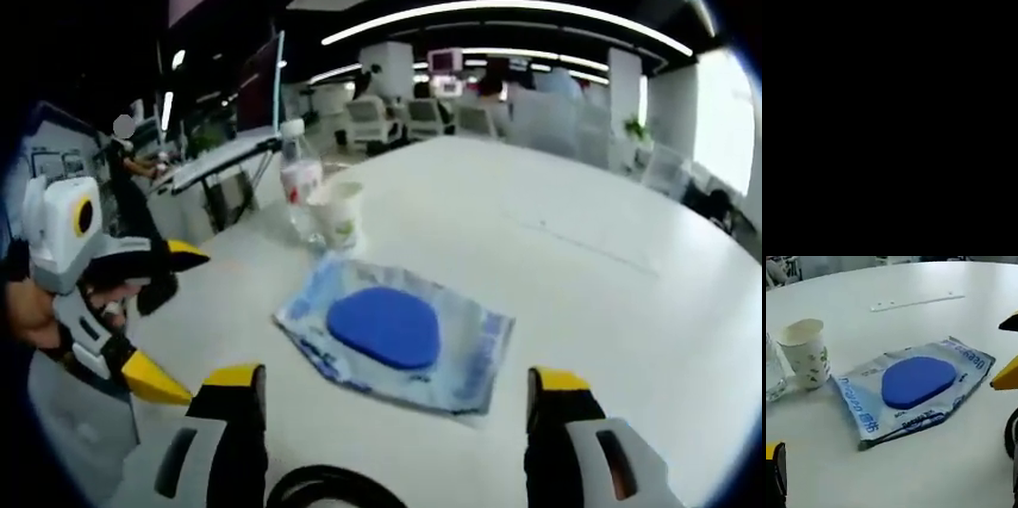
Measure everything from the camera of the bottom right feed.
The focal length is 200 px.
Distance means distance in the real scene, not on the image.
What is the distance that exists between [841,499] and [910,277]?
30.10 inches

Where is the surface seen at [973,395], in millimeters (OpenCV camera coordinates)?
(108, 19, 252)

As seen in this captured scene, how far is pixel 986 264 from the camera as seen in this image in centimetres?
104.1

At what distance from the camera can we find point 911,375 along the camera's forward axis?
0.27 m

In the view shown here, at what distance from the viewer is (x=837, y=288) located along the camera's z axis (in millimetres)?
649

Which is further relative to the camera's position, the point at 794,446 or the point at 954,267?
the point at 954,267

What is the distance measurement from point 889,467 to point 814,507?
0.09 m

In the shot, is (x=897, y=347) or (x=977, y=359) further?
(x=897, y=347)

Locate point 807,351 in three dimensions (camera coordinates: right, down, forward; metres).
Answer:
(-0.103, -0.035, 0.228)

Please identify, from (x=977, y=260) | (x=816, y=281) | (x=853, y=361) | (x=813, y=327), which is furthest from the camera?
(x=977, y=260)

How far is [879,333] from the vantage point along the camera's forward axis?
1.257ft

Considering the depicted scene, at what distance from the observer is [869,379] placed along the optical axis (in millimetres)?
273

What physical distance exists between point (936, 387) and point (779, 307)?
0.59m

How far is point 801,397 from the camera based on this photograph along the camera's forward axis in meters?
0.26

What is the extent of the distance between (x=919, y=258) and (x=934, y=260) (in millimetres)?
282

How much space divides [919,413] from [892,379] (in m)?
0.06

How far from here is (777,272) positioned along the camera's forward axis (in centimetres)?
170.3

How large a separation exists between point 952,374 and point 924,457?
0.410 ft

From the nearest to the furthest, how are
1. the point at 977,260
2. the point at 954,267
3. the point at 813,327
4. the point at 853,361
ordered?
the point at 813,327, the point at 853,361, the point at 954,267, the point at 977,260

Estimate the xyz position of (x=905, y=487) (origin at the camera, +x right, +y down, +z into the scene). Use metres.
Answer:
(0.012, 0.100, 0.172)

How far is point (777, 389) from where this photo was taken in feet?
0.83

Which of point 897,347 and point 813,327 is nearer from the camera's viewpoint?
point 813,327

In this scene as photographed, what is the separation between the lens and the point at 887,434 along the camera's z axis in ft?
0.69
